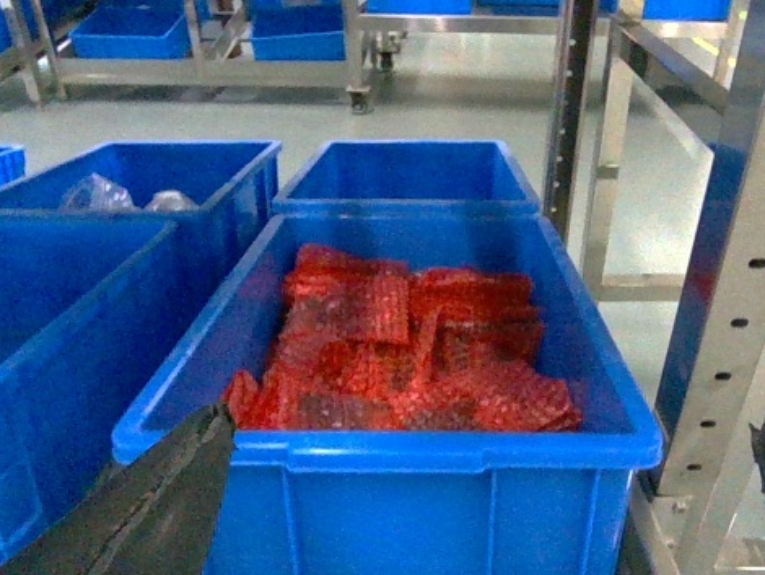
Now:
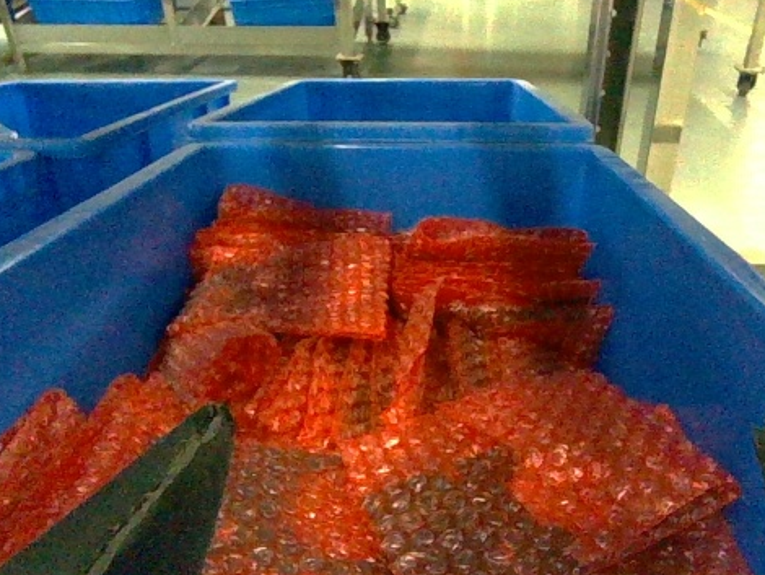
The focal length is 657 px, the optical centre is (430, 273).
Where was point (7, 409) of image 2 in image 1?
[224, 378]
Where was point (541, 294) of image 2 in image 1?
[500, 315]
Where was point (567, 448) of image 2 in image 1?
[500, 397]
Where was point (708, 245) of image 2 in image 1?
[582, 294]
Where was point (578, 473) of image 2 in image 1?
[505, 408]
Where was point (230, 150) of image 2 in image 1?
[301, 220]
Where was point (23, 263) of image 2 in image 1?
[226, 304]
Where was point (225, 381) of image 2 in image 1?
[321, 367]
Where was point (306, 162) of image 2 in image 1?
[352, 227]
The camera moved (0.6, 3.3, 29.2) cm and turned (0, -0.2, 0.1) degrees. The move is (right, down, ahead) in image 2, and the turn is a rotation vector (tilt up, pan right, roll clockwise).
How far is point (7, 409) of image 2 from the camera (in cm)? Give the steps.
Same point in image 1: (224, 378)
Lens distortion: small
With the camera's turn undone = (224, 378) rotated by (0, 0.2, -0.1) degrees = (227, 378)
Shift in x = 227 - 7 = 220 px
Pixels from centre = 227 - 430 = -203 px
Depth = (focal length * move right - pixels from centre * move ahead) / shift = (657 * 0.6 - (-203) * 29.2) / 220 = (394.2 - (-5927.6)) / 220 = 6321.8 / 220 = 28.7 cm
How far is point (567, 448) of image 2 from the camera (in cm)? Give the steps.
Same point in image 1: (500, 397)
Lens distortion: small
With the camera's turn undone = (500, 397) rotated by (0, 0.2, -0.1) degrees = (503, 397)
Shift in x = 503 - 567 = -64 px
Pixels from centre = 503 - 430 = 73 px
Depth = (focal length * move right - pixels from centre * move ahead) / shift = (657 * 0.6 - 73 * 29.2) / (-64) = (394.2 - 2131.6) / (-64) = -1737.4 / (-64) = 27.1 cm
